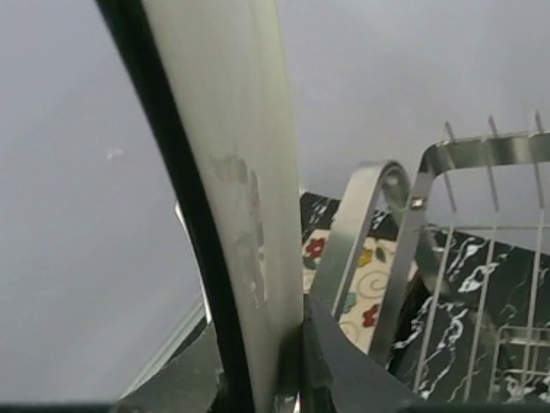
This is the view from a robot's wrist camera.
In the real scene, the surface at column 429, row 375 and the surface at column 539, row 240 are separated by 220 mm, point to point.
As far as I can tell, the surface at column 51, row 304 is 854 mm from the camera.
The real-world distance between the surface at column 51, row 304 and the surface at column 117, row 184 is approximately 205 mm.
